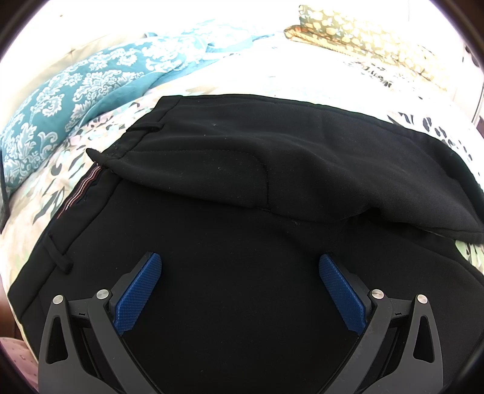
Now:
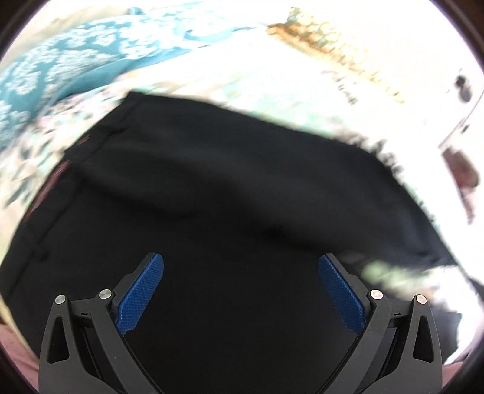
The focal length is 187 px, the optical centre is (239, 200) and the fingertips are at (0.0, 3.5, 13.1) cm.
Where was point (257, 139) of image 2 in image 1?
[313, 123]
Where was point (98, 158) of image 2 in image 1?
[132, 155]
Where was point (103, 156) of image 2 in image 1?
[137, 153]
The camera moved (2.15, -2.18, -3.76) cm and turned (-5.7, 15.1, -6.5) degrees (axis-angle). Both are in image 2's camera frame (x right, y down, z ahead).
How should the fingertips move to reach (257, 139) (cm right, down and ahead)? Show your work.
Match in image 1: (313, 123)
Lens distortion: too large to triangulate
Estimated depth ≈ 23.2 cm
Right of the camera ≈ 2.3 cm
Down from the camera ≈ -7.9 cm
Offset = (right, down, depth) − fingertips = (2.3, -7.9, 23.2) − (0.0, 3.5, 13.1) = (2.3, -11.4, 10.1) cm
Would closing now pinch that exact spot? no
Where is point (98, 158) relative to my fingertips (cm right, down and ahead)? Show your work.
Match in image 1: (132, 155)
Lens distortion: large, but it has little effect on this depth
Corrected for the turn = (132, 155) rotated by (5.7, -15.1, 6.5) degrees = (56, 103)
Parallax in y = 103 − 158 = -55 px
Pixels from centre = 103 − 200 = -97 px
Depth = (focal length × move down − pixels from centre × move ahead) / parallax = (187 × (-2.18) − (-97) × (-3.76)) / (-55) = (-407.66 − 364.72) / (-55) = -772.38 / (-55) = 14.0 cm
Right of the camera ≈ -13.7 cm
Down from the camera ≈ -4.1 cm
Offset = (right, down, depth) − fingertips = (-13.7, -4.1, 14.0) − (0.0, 3.5, 13.1) = (-13.7, -7.6, 0.9) cm
Would closing now pinch that exact spot? no
